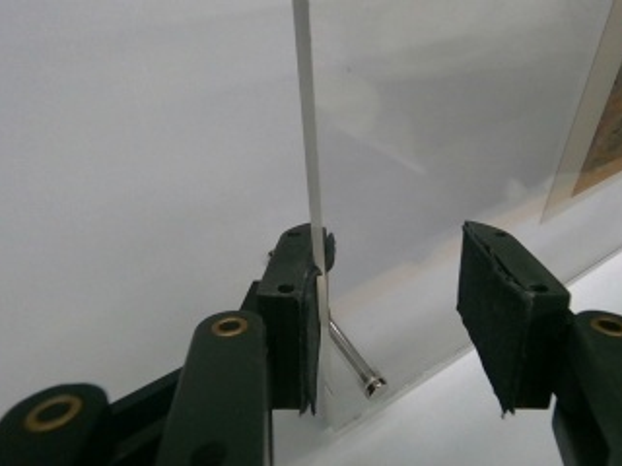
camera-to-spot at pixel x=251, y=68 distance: 10 inches
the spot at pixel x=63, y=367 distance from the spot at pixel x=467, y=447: 5 inches
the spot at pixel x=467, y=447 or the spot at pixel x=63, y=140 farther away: The spot at pixel x=63, y=140
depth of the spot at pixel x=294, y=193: 8 inches
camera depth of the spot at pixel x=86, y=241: 7 inches
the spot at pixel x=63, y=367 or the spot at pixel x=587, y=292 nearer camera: The spot at pixel x=63, y=367
